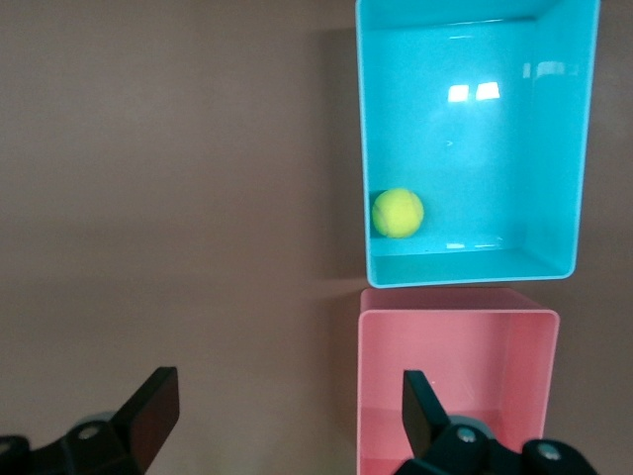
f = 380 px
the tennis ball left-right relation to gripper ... Right
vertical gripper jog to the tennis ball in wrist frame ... Up by 5.9 cm
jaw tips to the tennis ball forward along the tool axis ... 32.6 cm
